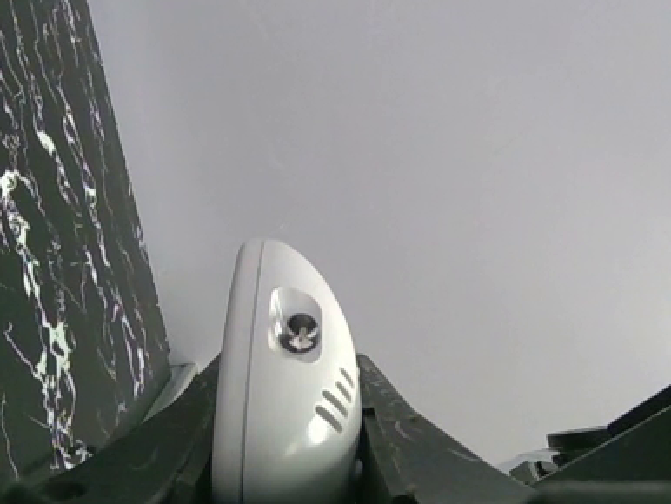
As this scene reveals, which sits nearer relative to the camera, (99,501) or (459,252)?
(99,501)

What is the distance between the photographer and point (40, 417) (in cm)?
42.3

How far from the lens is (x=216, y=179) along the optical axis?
2.492 feet

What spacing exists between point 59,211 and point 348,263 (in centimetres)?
35.4

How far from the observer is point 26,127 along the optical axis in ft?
1.574

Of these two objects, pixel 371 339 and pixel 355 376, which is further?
pixel 371 339

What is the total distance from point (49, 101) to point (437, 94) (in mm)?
401

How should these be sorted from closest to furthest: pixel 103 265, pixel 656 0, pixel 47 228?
pixel 47 228 → pixel 103 265 → pixel 656 0

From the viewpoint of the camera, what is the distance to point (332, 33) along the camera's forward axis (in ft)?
2.400

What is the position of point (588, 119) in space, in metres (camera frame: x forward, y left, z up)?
(0.747, -0.271, 0.142)

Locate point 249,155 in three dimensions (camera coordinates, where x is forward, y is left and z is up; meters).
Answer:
(0.755, 0.096, 0.107)

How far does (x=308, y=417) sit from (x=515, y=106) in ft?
2.336

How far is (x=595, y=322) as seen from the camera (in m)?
0.789

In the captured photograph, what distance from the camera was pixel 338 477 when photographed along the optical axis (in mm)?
86

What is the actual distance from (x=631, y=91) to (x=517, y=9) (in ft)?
0.495

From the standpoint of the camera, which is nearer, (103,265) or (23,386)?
(23,386)

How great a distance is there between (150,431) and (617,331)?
78.3 cm

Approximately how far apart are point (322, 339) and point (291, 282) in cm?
1.0

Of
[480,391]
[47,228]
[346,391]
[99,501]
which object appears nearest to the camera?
[99,501]

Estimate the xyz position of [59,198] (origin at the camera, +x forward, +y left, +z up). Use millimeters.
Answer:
(511, 212, 41)

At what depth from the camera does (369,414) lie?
0.103 meters

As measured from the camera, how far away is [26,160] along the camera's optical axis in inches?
18.52

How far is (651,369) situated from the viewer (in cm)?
79.9
